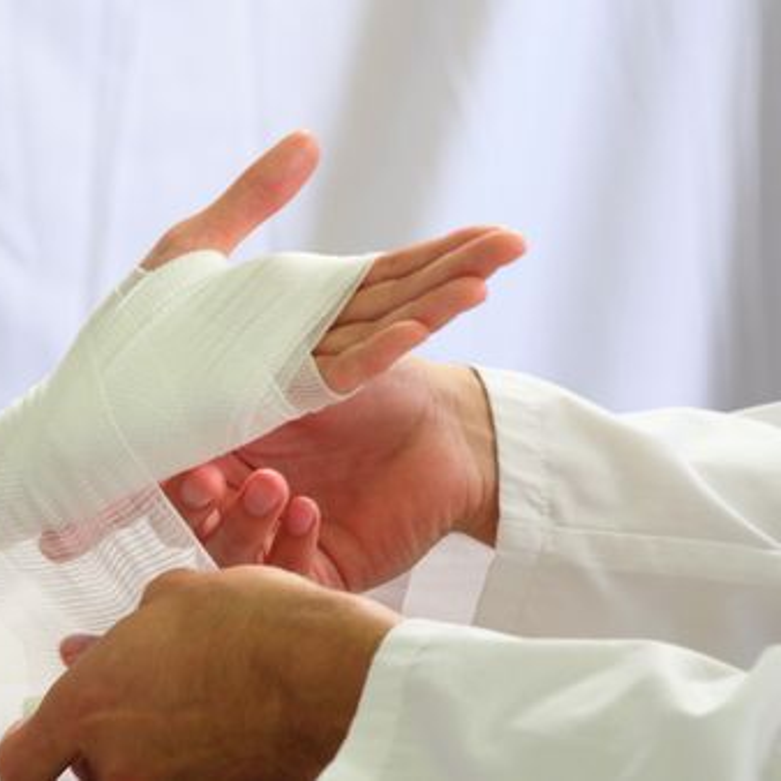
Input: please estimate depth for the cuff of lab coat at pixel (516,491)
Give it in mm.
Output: 1206 mm.
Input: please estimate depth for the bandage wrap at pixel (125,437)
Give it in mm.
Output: 1096 mm.
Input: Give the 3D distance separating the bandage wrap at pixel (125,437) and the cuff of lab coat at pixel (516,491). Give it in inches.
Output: 7.3 in.
